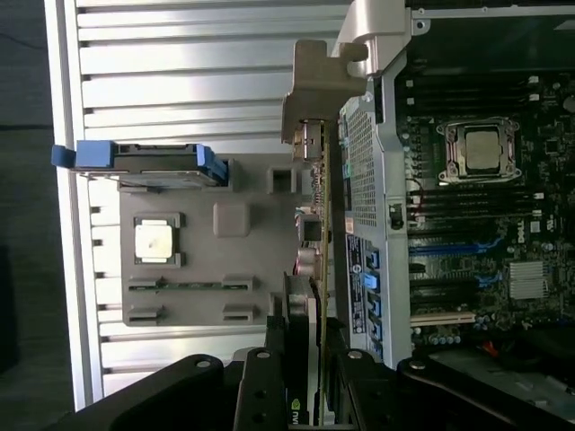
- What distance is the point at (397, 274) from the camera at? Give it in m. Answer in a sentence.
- In this image, the depth of the point at (397, 274) is roughly 0.27 metres.
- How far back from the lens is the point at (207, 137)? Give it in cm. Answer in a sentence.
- From where the picture was taken, the point at (207, 137) is about 43 centimetres away.
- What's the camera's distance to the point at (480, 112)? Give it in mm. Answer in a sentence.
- In this image, the depth of the point at (480, 112) is roughly 417 millimetres.
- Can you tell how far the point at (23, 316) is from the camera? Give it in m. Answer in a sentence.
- The range from the camera to the point at (23, 316) is 1.30 metres.
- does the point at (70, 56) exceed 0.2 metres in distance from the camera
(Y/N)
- Y.
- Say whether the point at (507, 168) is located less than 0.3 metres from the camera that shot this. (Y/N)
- N.
